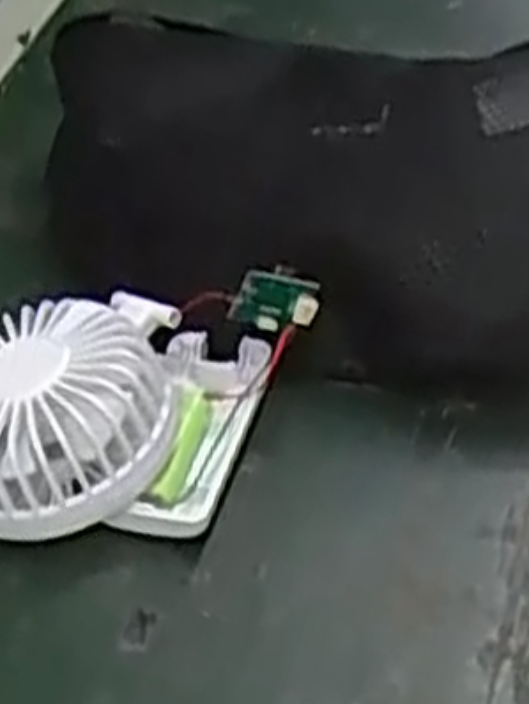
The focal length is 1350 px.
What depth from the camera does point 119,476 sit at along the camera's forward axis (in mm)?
448

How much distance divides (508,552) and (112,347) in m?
0.151

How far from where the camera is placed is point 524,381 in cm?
52.1

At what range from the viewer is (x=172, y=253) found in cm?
56.6

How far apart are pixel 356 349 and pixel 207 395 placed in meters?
0.059

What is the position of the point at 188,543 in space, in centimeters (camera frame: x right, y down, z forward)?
(-2.6, 6.6, 46.3)

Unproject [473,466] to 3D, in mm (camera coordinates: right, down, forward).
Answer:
(75, 42, 498)

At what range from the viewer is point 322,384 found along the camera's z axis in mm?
520

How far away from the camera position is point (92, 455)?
0.441m

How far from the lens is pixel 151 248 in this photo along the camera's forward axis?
57.1 centimetres

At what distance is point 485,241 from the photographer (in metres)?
0.521

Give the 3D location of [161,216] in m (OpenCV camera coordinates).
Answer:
(-0.043, -0.056, 0.565)

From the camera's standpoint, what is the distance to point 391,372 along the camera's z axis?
522 millimetres

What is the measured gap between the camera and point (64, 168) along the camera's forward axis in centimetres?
59.3

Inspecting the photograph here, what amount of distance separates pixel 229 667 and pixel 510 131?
0.232 meters

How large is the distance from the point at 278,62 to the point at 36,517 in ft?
0.725

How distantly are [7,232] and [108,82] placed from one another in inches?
3.11

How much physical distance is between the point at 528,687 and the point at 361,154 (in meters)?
0.214
